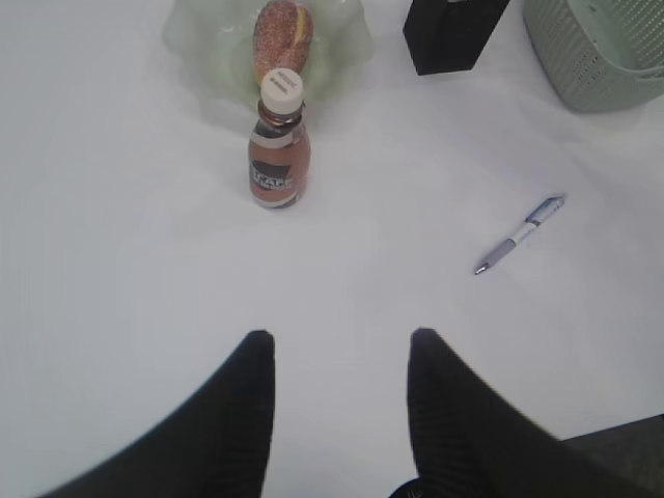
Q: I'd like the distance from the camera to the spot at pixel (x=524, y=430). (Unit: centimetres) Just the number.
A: 7.8
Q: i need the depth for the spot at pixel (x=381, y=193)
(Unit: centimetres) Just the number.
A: 54.5
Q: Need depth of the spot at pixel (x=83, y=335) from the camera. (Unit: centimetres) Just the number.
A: 45.5
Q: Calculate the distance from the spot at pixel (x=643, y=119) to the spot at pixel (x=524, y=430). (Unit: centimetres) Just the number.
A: 67.3
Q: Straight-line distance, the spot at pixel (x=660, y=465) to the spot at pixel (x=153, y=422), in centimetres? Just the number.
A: 45.6
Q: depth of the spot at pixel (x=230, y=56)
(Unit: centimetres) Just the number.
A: 58.5
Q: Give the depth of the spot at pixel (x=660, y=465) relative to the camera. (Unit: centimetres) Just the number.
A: 46.9
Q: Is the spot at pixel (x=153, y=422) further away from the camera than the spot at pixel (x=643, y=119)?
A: nope
